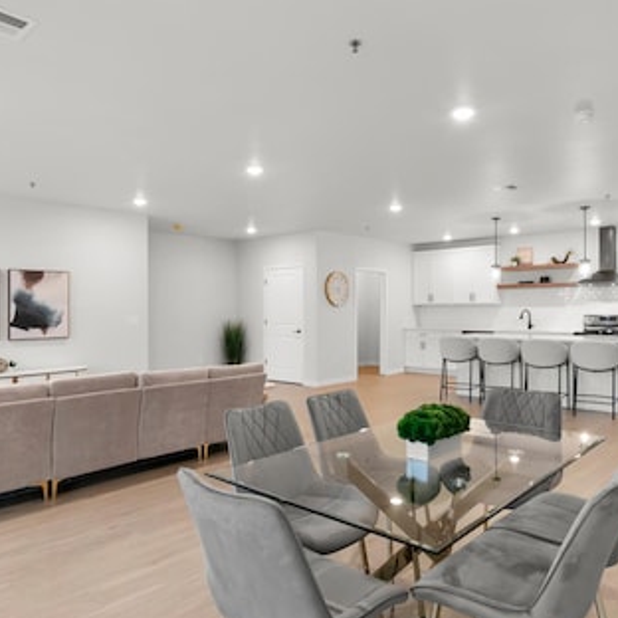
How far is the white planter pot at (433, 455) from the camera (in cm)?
242.4
